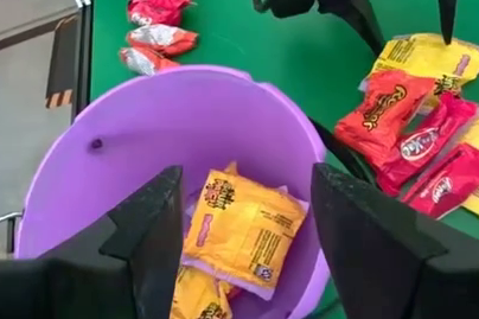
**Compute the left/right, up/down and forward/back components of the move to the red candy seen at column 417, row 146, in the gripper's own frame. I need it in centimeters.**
In gripper coordinates, the offset from the fingertips to the red candy seen at column 417, row 146 is 14.3 cm to the right, 6.3 cm down and 16.3 cm forward.

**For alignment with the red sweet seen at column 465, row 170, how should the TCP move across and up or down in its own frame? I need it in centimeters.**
Go 16.3 cm to the right and 6.8 cm down.

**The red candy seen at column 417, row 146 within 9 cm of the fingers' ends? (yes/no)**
No

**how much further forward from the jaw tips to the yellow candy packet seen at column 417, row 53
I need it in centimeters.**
Roughly 22.3 cm.

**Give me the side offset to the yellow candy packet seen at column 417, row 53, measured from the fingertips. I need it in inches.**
Estimate: 6.4 in to the right.

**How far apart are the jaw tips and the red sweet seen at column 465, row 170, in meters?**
Approximately 0.223 m.

